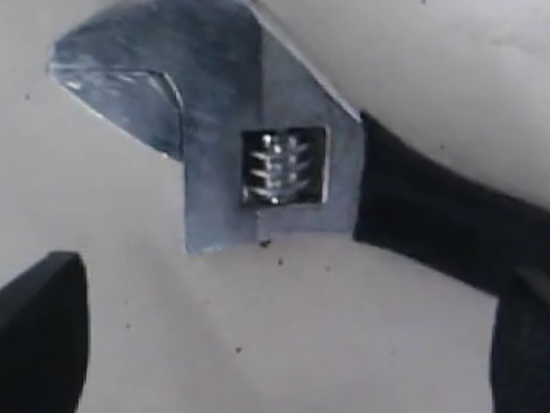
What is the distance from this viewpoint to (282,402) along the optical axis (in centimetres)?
18.3

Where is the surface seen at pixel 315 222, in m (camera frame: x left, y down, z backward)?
(-0.008, 0.003, -0.155)

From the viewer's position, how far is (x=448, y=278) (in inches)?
6.65

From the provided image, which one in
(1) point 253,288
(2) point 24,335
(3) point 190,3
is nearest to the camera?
(2) point 24,335

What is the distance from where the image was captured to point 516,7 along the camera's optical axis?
0.14 m

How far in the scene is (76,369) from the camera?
4.65 inches

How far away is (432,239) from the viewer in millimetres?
160

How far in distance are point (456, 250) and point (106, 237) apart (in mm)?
73

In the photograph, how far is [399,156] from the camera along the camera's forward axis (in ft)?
0.50

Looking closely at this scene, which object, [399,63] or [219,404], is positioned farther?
[219,404]

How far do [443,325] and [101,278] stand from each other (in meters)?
0.07

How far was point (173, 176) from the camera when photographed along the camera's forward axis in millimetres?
158

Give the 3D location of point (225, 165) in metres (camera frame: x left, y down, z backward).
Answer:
(0.009, -0.008, -0.146)

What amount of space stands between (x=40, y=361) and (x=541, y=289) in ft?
0.22

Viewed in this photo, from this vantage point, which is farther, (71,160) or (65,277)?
(71,160)

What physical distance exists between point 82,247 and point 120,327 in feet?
0.07

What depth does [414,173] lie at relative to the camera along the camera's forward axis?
15.5 centimetres
